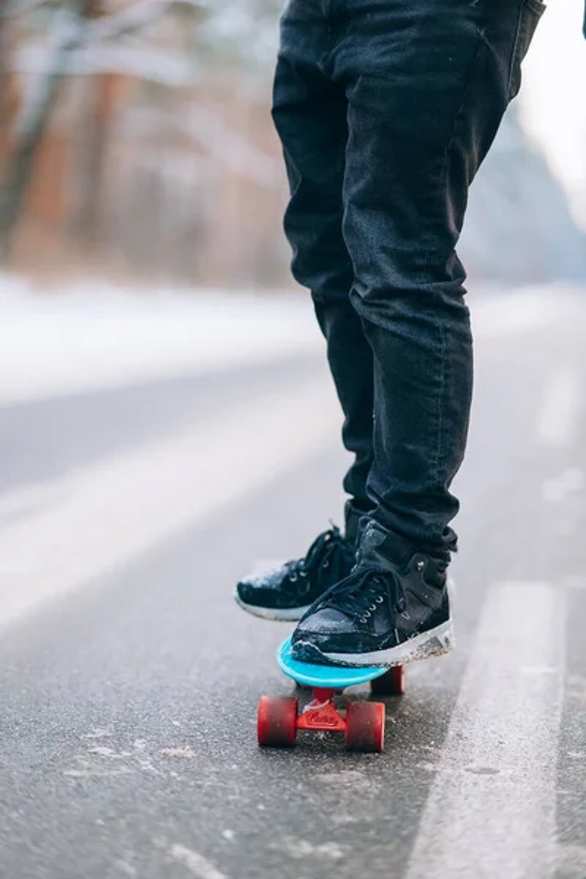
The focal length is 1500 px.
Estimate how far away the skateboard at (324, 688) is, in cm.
215.0
